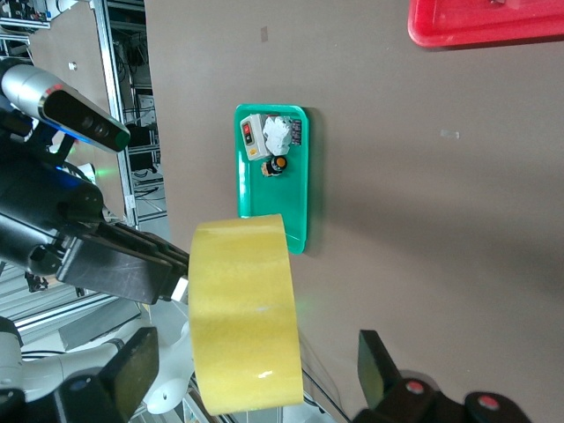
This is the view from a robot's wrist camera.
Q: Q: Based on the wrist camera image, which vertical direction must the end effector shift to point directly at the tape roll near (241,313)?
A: up
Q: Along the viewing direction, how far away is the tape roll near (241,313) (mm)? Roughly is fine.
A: about 155 mm
